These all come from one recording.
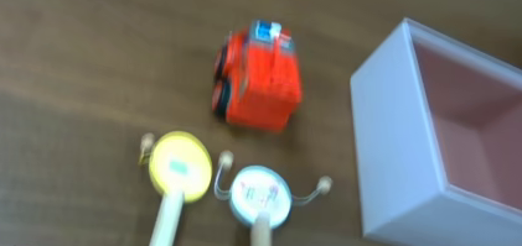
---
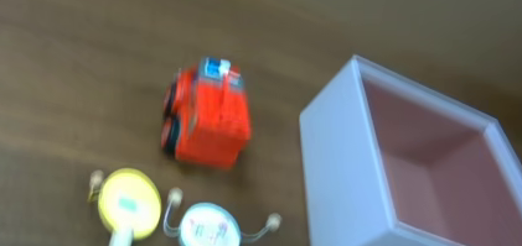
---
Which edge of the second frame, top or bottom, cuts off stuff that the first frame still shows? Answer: Bottom
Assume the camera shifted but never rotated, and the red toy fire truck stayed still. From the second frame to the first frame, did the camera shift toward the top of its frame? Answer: No
